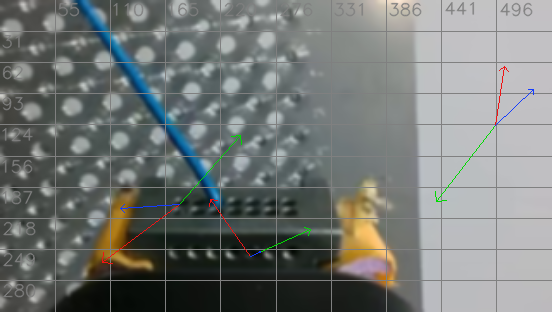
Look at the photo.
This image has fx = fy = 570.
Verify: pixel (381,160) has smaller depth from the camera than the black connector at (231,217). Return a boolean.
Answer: False
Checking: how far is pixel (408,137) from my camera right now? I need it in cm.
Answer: 30.5
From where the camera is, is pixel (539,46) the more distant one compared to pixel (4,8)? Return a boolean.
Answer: True
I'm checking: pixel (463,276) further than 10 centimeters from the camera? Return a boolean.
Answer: True
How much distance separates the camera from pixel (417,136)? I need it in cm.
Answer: 30.5
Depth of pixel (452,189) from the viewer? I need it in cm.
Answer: 31.9
